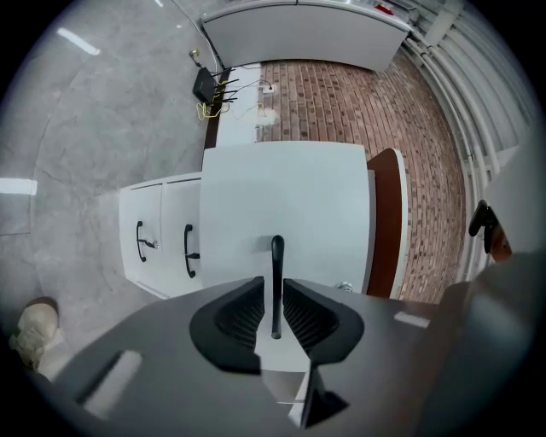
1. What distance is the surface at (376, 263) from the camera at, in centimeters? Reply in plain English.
Along the camera's viewing axis, the surface at (376, 263) is 16.8 cm out.
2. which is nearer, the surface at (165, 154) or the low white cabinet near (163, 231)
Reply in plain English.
Comparing the surface at (165, 154) with the low white cabinet near (163, 231), the nearer to the camera is the low white cabinet near (163, 231).
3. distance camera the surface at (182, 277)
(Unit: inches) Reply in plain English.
The z-distance from the camera to the surface at (182, 277) is 10.0 in.
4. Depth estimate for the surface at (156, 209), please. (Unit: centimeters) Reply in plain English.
Measured from the camera, the surface at (156, 209) is 25.9 cm away.
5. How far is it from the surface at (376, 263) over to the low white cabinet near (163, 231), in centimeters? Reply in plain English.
Going straight from the surface at (376, 263) to the low white cabinet near (163, 231) covers 44.5 cm.
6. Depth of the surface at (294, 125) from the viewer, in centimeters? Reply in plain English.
The surface at (294, 125) appears at a camera distance of 74.0 cm.
